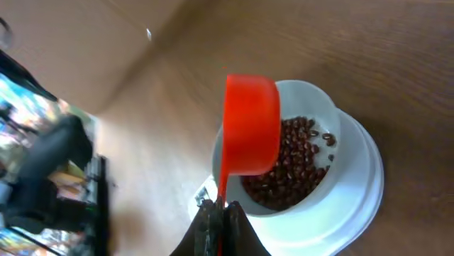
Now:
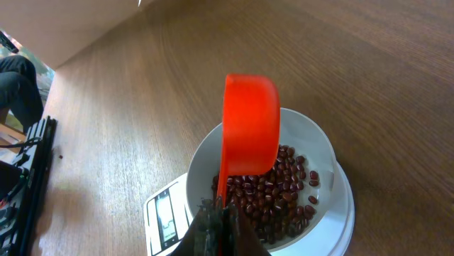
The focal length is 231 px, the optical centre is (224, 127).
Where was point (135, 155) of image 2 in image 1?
[173, 166]
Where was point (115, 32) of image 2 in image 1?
[135, 67]
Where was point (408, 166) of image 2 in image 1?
[431, 102]
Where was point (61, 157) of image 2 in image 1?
[114, 185]
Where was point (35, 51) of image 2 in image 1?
[78, 104]
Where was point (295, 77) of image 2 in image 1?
[299, 53]
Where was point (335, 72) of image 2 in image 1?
[336, 35]
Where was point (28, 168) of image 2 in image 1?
[92, 201]
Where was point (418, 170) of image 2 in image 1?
[444, 102]
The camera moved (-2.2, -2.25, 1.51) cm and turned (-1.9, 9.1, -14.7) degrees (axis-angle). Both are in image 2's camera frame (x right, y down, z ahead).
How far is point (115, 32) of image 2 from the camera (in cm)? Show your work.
In image 1: (135, 67)
Lens distortion: small
Corrected for the turn = (135, 67) rotated by (1.9, -9.1, 14.7) degrees = (110, 27)
Parallax in x = 110 - 115 = -5 px, too small to triangulate
Estimated depth ≈ 78.5 cm
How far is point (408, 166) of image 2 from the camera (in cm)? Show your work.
In image 1: (431, 102)
Lens distortion: small
Corrected for the turn = (431, 102) rotated by (1.9, -9.1, 14.7) degrees = (374, 141)
Parallax in x = 374 - 408 = -34 px
Pixels from centre = 374 - 224 = 150 px
Depth = (focal length · move right - pixels from centre · move ahead) / parallax = (231 · (-2.2) - 150 · 1.51) / (-34) = (-508.2 - 226.5) / (-34) = -734.7 / (-34) = 21.6 cm
